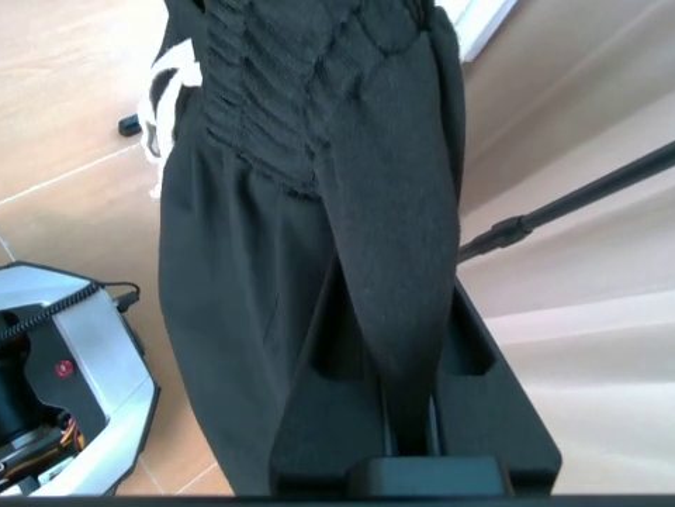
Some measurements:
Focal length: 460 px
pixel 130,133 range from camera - 1.238m
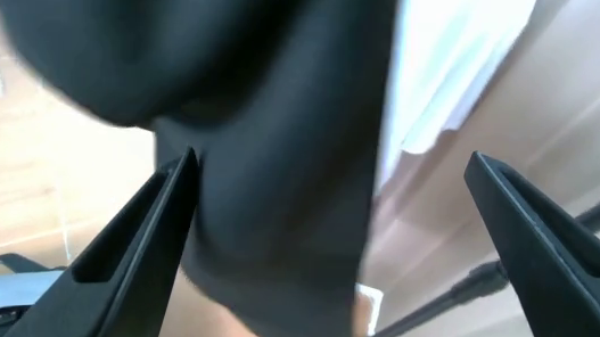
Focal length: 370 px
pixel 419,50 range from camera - 0.586m
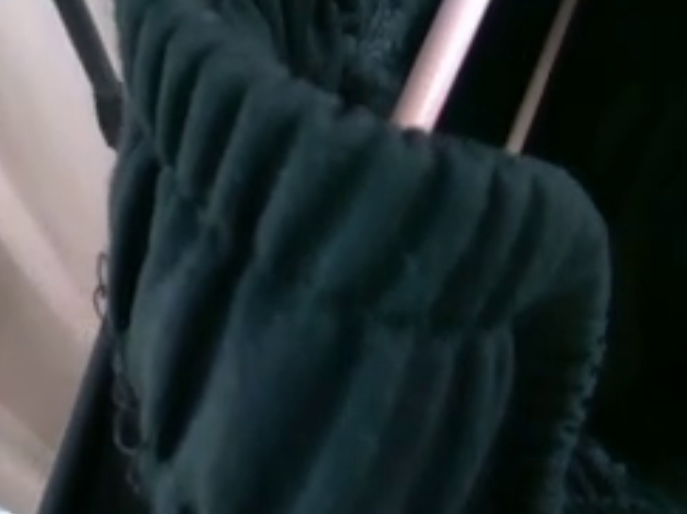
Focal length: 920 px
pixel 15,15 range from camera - 0.894m
